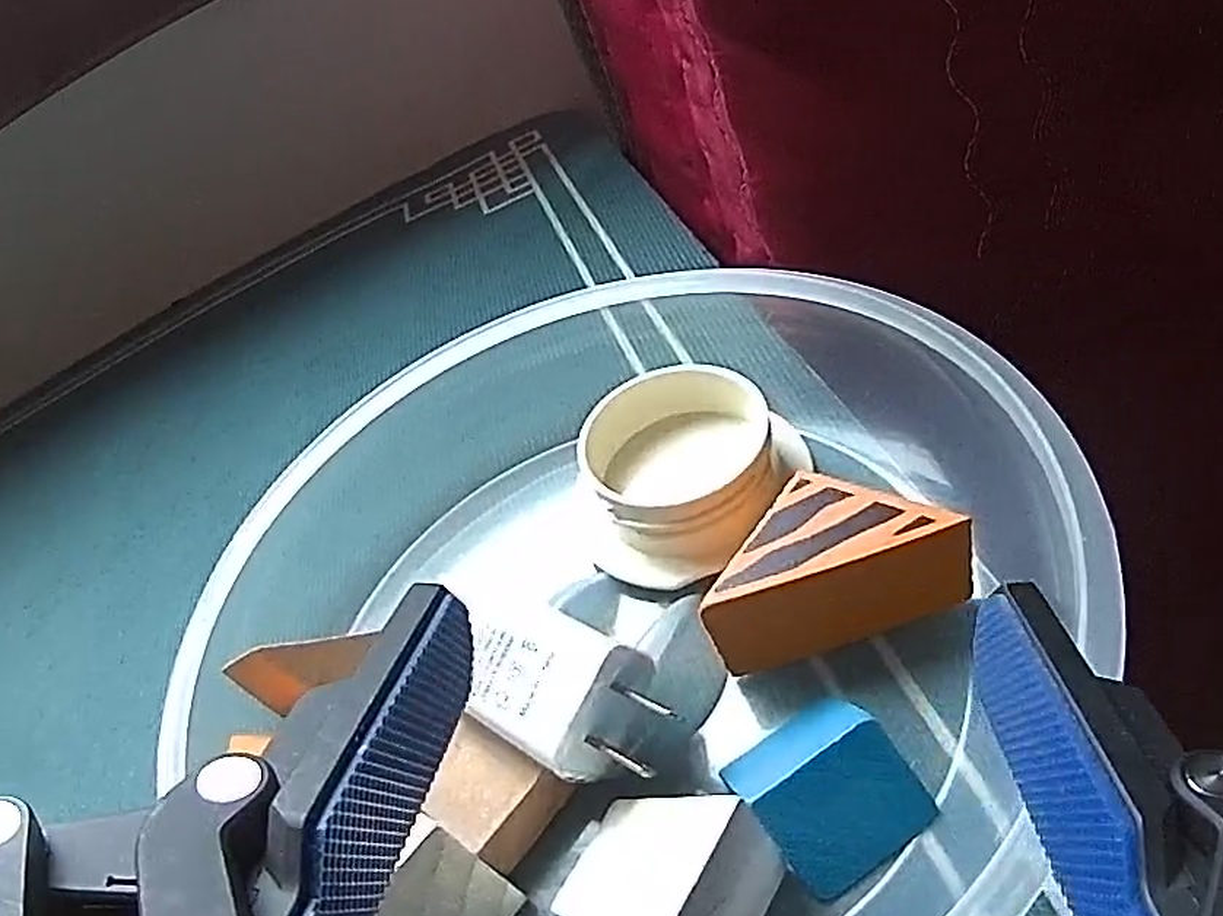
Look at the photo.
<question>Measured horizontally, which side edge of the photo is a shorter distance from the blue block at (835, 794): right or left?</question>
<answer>right</answer>
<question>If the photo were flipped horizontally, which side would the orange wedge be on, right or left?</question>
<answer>left</answer>
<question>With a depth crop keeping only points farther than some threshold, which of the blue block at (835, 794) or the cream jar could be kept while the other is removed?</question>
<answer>the cream jar</answer>
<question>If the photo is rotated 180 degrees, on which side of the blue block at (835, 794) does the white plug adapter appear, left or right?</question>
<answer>right</answer>
